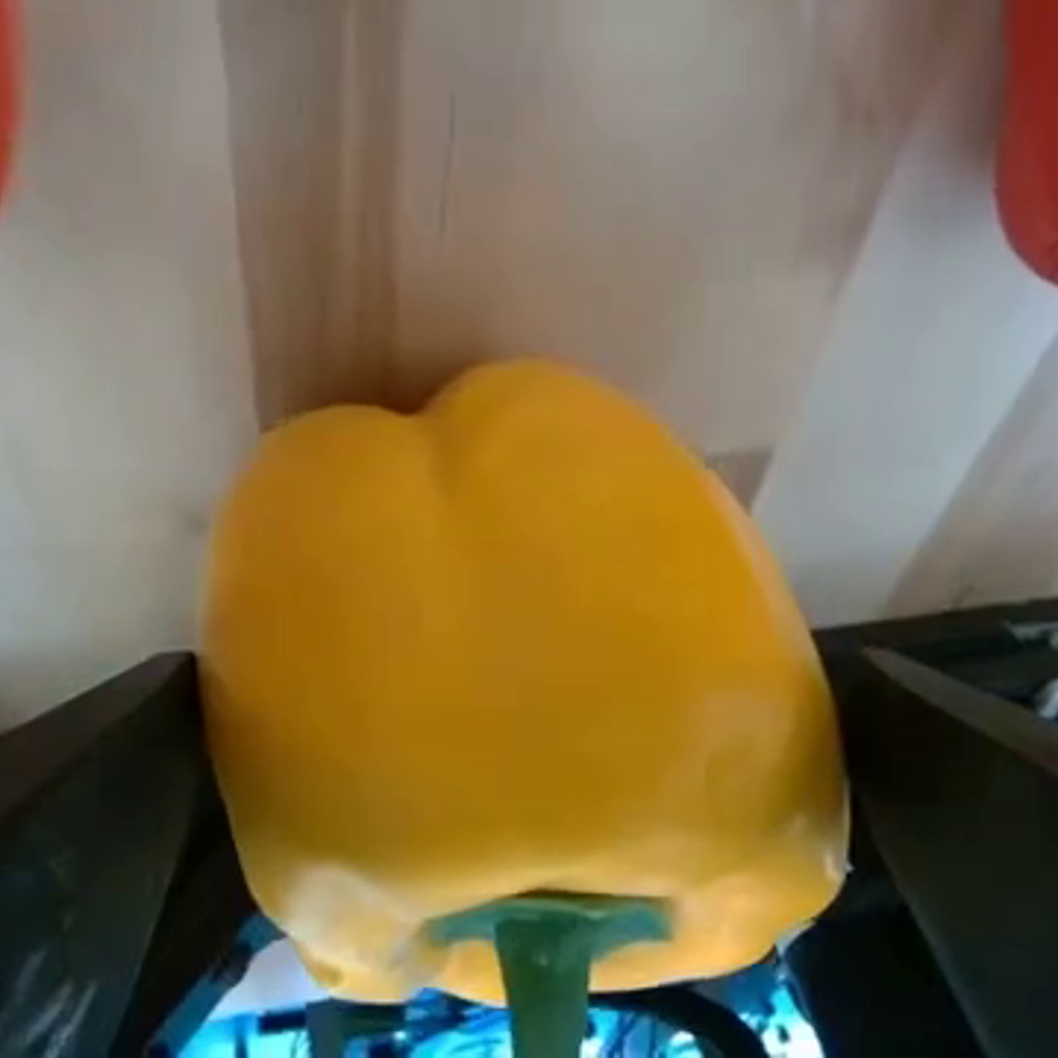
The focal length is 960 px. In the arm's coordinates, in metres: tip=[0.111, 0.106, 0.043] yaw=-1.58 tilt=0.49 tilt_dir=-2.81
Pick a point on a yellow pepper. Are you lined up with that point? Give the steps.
Yellow pepper: at (518, 677)
Spot straight below the gripper: (530, 699)
Offset right in the picture ≈ -0.005 m
Offset up in the picture ≈ 0.024 m
Picture right, in the arm's axes = (cos(yaw), sin(yaw)) = (cos(-1.58), sin(-1.58)) = (-0.009, -1.000)
Picture up, in the arm's axes = (-sin(yaw), cos(yaw)) = (1.000, -0.009)
Move = offset right * picture right + offset up * picture up = -0.005 * (-0.009, -1.000) + 0.024 * (1.000, -0.009) = (0.024, 0.005) m
New position = tip + move = (0.111, 0.106) + (0.024, 0.005) = (0.135, 0.111) m
Distance to move = sqrt(0.024^2 + 0.005^2) = 0.025 m
Lined up (within 0.02 m)? 0.025 >= 0.02, so no
